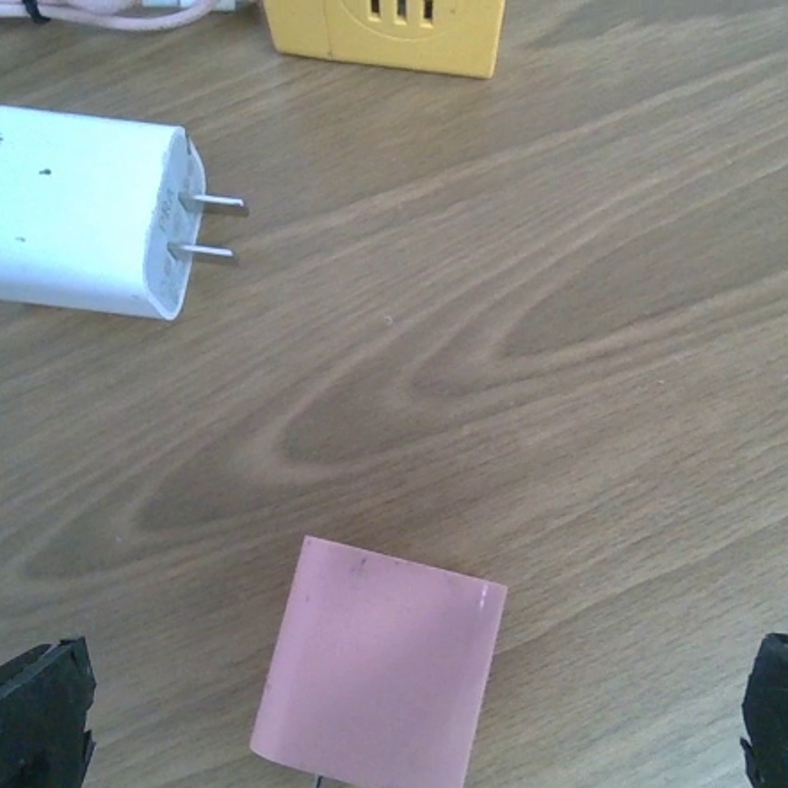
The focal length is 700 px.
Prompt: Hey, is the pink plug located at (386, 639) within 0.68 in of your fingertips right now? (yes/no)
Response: no

